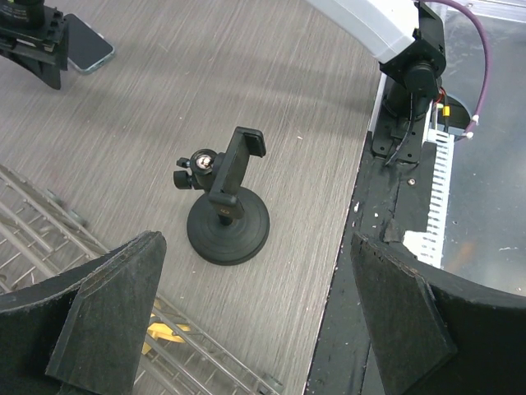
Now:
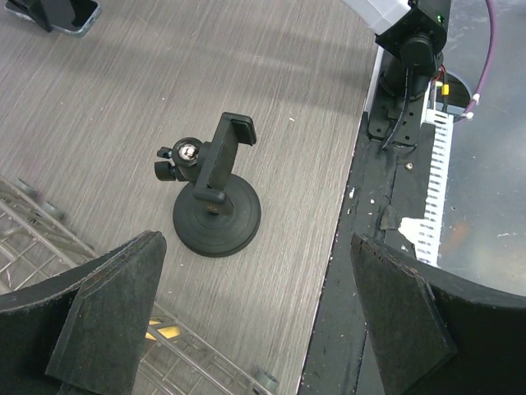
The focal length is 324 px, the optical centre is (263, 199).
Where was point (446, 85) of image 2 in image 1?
[447, 107]
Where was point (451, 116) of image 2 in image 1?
[452, 136]
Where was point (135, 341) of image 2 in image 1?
on the gripper
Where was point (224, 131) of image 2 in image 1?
[237, 142]
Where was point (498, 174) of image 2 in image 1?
[498, 191]
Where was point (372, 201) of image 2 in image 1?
[376, 214]
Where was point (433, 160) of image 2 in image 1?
[435, 176]
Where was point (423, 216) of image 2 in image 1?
[426, 230]
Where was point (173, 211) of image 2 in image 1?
[187, 220]
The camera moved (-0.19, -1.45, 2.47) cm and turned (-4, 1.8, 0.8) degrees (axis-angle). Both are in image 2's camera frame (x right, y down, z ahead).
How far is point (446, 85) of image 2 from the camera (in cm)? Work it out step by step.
Same point in image 1: (447, 107)
Lens distortion: small
Corrected for the turn = (447, 107) rotated by (4, -1.8, -0.8) degrees = (436, 81)
Parallax in x = 436 - 446 = -10 px
Pixels from centre = 436 - 263 = 173 px
Depth = (focal length × move right - pixels from centre × move ahead) / parallax = (324 × (-0.19) - 173 × 2.47) / (-10) = (-61.56 - 427.31) / (-10) = -488.87 / (-10) = 48.9 cm
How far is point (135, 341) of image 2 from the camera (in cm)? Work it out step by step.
Same point in image 1: it moves with the camera, so can't triangulate
Depth by eye ≈ 11.5 cm
